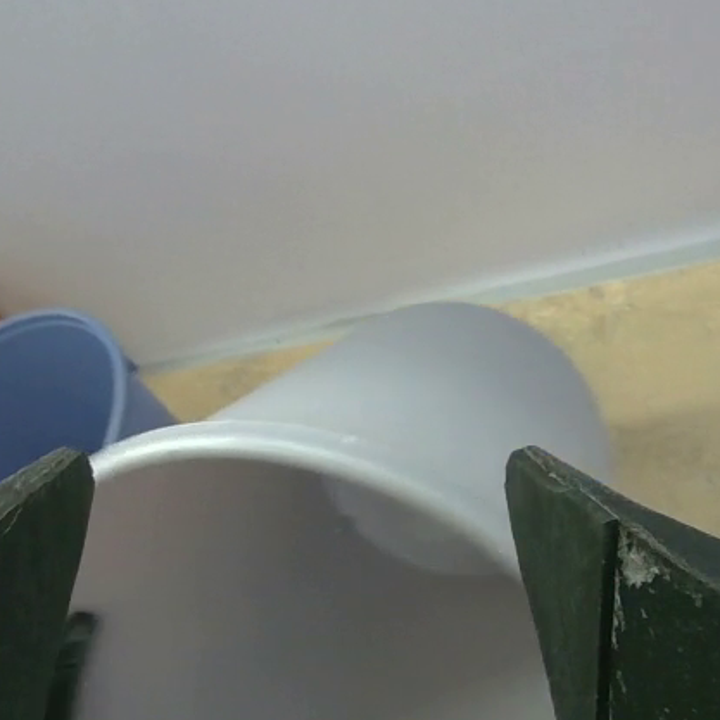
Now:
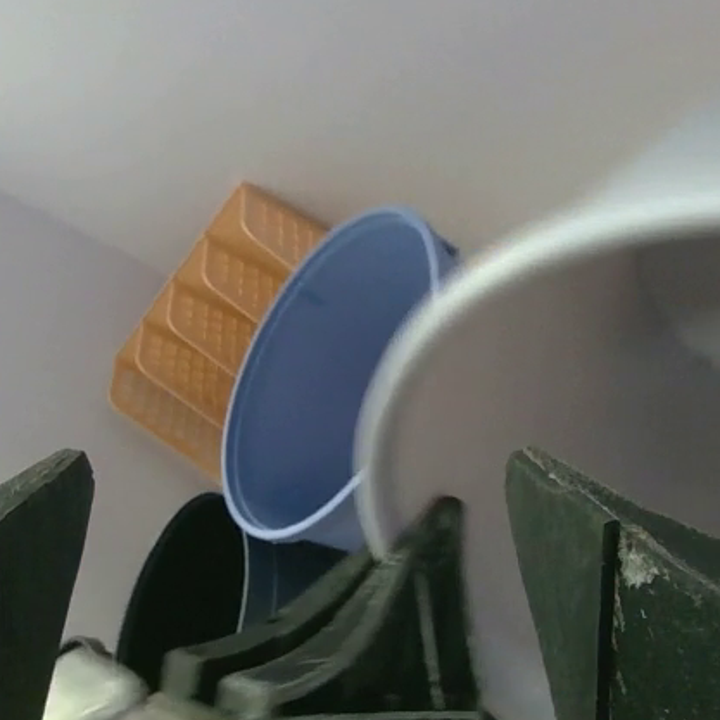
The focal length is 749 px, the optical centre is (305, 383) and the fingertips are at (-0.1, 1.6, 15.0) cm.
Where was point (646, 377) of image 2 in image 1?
[290, 537]
